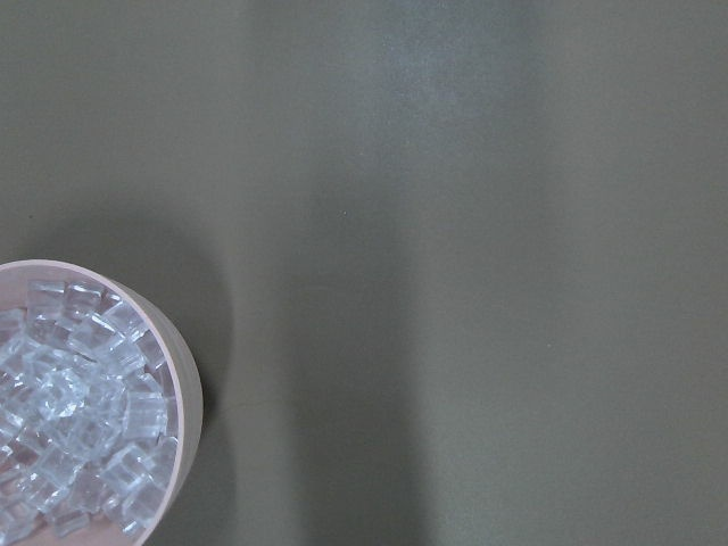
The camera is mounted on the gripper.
1. Give the 3D distance separating the point at (51,429) and the point at (445,110).
A: 0.177 m
B: 0.351 m
C: 0.126 m
D: 0.249 m
B
2. Tell me the distance from the camera to the point at (570,57).
A: 0.093 m
B: 0.046 m
C: 0.378 m
D: 0.187 m
C
3. I'm wondering how far the point at (451,214) is from the point at (536,64).
A: 0.125 m
B: 0.303 m
C: 0.472 m
D: 0.194 m
A
4. I'd like the distance from the camera to the point at (451,214).
A: 0.136 m
B: 0.383 m
C: 0.228 m
D: 0.645 m
B
